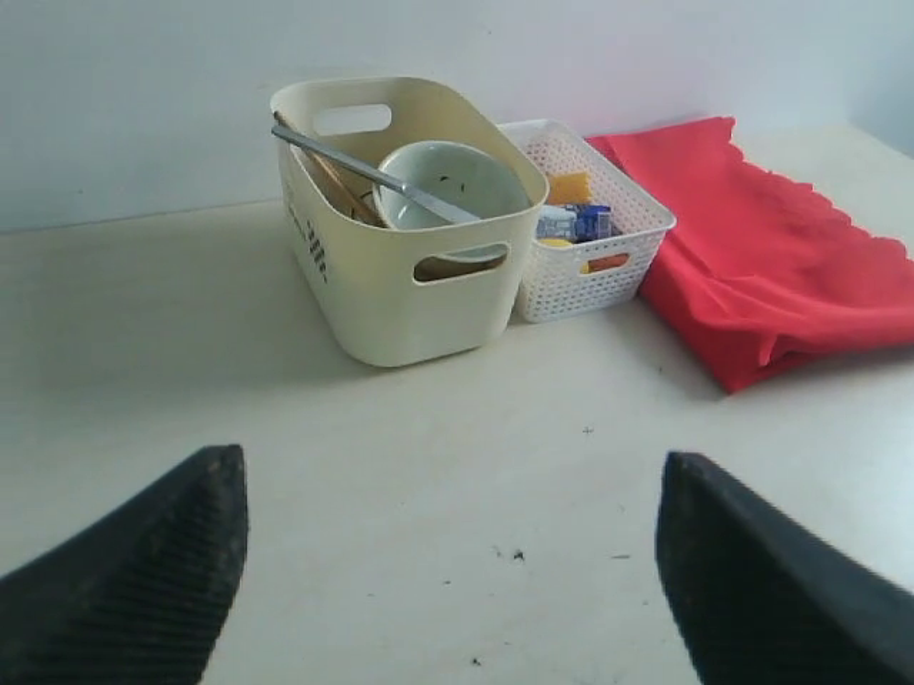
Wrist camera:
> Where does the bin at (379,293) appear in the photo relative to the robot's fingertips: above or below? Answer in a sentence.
The bin at (379,293) appears above the robot's fingertips in the photo.
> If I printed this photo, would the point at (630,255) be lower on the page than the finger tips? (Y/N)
N.
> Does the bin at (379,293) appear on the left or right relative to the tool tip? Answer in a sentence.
For alignment with the bin at (379,293), the direction of travel is left.
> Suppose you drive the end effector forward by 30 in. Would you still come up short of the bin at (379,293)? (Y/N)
N
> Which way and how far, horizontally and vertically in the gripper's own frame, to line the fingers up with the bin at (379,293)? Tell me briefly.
It's 2.2 in left and 3.6 in down.
